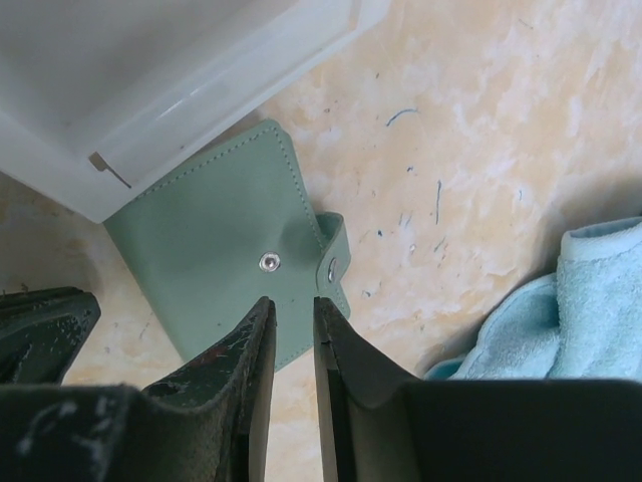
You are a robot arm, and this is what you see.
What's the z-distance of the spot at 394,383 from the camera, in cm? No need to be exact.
8 centimetres

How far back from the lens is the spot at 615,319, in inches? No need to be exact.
12 inches

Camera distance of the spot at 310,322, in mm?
200 millimetres

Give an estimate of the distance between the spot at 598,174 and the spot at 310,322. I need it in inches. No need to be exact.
9 inches

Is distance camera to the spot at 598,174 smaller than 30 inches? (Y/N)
Y

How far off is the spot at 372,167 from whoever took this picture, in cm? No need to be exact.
21 centimetres

